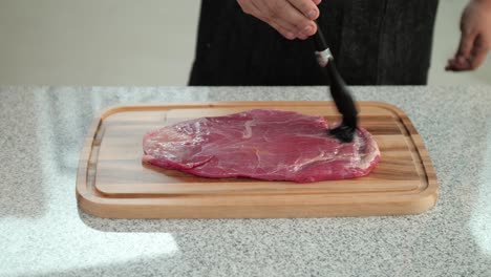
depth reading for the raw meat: 1.30 metres.
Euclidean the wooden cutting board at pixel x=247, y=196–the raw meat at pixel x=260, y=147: 0.11 metres.
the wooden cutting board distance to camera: 1.21 metres.
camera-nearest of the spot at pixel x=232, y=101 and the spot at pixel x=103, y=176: The spot at pixel x=103, y=176.
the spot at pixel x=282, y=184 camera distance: 1.23 metres.
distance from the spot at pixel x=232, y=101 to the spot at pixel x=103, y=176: 0.27 metres.
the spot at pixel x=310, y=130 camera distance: 1.33 metres.
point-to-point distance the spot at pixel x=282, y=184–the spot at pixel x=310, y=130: 0.13 metres.
